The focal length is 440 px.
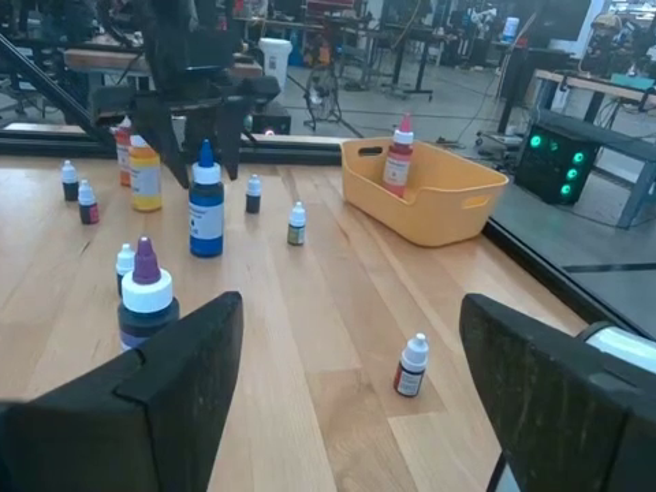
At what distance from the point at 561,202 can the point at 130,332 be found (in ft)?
11.038

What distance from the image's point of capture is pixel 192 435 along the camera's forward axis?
0.075 meters

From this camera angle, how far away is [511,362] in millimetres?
85

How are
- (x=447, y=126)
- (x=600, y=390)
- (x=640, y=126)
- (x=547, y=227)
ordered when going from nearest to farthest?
(x=600, y=390), (x=547, y=227), (x=640, y=126), (x=447, y=126)

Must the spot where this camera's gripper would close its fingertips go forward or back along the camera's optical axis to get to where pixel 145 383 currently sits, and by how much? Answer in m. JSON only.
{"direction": "back", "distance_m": 0.047}

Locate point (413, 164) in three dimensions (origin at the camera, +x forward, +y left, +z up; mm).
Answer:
(681, -129, 124)

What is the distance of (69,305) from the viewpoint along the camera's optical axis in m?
0.353

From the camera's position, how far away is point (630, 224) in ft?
9.571

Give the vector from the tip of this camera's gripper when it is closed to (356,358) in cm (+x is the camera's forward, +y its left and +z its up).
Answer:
(23.3, -1.6, -6.9)

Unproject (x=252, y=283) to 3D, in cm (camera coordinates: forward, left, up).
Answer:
(41.5, 7.2, -3.5)

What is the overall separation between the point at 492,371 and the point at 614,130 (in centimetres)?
352.6

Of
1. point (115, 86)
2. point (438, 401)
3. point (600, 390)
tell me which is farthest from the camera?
point (115, 86)

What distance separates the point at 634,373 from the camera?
0.069 metres

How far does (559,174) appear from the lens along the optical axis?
3067 millimetres

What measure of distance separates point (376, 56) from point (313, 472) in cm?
405.0

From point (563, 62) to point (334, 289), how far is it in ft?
11.658

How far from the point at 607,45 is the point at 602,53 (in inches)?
2.18

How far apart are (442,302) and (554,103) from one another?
3.730 metres

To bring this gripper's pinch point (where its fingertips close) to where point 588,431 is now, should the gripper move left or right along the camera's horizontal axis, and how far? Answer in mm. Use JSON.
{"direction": "right", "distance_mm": 32}

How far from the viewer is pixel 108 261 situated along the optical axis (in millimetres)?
418

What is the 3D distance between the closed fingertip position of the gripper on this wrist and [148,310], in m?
0.165

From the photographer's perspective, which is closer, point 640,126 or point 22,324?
point 22,324

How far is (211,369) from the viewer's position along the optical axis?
0.270 feet

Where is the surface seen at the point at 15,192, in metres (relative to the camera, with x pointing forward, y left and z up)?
(0.527, 0.386, 0.067)

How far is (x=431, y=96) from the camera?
3913mm

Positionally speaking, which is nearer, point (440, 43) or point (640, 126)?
point (640, 126)

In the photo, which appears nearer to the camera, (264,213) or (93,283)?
(93,283)
